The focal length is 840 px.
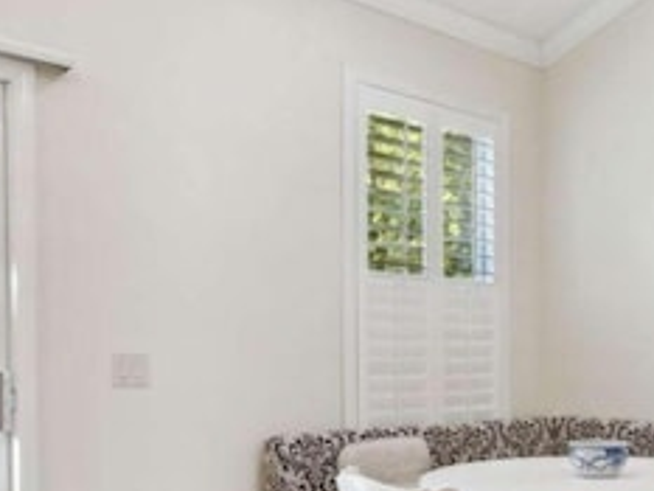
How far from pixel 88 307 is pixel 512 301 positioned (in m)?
2.08

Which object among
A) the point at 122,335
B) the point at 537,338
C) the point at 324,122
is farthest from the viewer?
the point at 537,338

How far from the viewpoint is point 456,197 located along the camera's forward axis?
13.4 ft

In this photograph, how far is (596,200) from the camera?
13.5ft

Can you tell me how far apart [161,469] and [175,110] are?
129 centimetres

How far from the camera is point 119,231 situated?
3.14m

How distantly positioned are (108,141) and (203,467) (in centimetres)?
118

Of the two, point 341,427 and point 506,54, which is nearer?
point 341,427

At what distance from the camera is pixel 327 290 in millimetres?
3569

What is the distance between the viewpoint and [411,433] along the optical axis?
3.53 metres

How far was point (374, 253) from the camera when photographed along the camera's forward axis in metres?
3.73

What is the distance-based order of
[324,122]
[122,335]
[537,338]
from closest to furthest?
1. [122,335]
2. [324,122]
3. [537,338]

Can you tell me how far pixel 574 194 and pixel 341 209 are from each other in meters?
1.35

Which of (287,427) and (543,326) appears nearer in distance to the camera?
(287,427)

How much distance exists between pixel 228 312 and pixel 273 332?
20 cm

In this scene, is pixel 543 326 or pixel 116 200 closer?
pixel 116 200

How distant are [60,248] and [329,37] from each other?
1.43m

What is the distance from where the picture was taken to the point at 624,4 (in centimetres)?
407

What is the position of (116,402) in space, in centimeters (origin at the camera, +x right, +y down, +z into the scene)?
(-69, 55, 305)

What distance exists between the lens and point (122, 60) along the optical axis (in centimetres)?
324

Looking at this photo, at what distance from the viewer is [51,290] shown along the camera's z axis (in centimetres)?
299

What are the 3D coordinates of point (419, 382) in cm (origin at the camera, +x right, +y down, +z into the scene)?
(42, 62, 379)

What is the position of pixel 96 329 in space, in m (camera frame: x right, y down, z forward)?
(-0.74, 0.30, 3.05)
